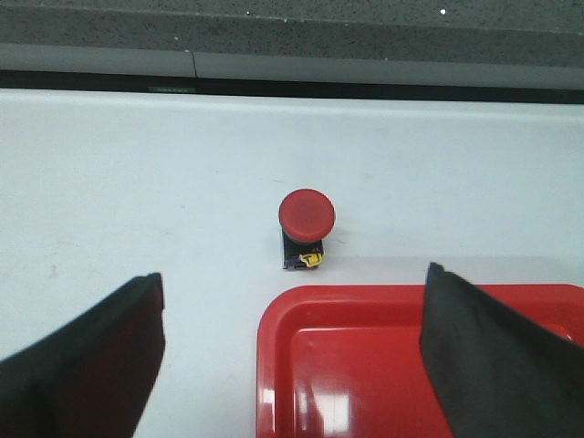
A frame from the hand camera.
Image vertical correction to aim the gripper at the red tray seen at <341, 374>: Down
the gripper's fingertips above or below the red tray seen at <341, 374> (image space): Above
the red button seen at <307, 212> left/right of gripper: Right
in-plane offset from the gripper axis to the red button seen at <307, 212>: 0.5 inches right, 1.6 inches down
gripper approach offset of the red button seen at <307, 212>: 7.1 inches
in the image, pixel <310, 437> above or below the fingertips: Below
